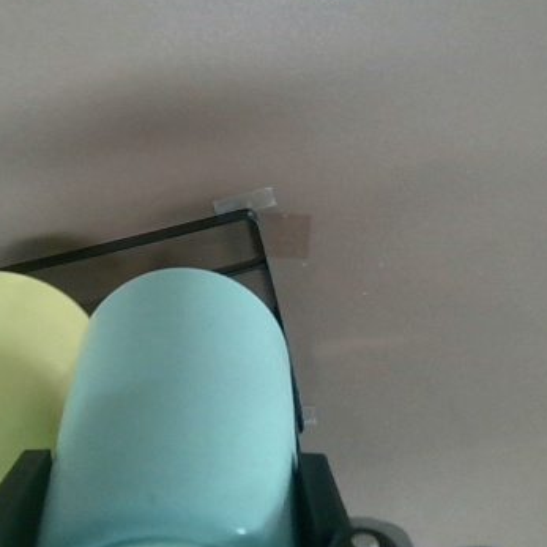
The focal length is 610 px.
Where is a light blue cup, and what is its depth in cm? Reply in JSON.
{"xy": [167, 533], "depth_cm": 12.0}
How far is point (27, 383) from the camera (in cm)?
19.6
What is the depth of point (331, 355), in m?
0.336
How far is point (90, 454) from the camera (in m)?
0.135
